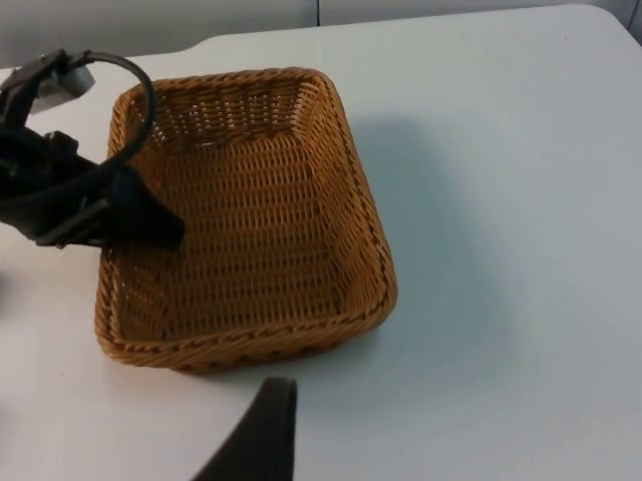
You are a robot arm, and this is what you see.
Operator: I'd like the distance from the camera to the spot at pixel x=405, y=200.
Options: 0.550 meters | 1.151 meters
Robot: 0.550 meters
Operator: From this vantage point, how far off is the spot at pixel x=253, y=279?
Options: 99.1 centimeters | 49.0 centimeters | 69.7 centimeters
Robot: 49.0 centimeters
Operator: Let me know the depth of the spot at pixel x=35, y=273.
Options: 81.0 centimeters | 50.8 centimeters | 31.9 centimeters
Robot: 50.8 centimeters
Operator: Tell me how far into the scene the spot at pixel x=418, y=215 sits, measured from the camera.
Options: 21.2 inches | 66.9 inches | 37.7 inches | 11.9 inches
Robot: 21.2 inches
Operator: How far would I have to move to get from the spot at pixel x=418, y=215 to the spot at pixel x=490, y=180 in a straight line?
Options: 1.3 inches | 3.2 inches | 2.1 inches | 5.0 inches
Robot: 3.2 inches
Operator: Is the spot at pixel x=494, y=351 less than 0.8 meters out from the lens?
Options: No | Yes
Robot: Yes
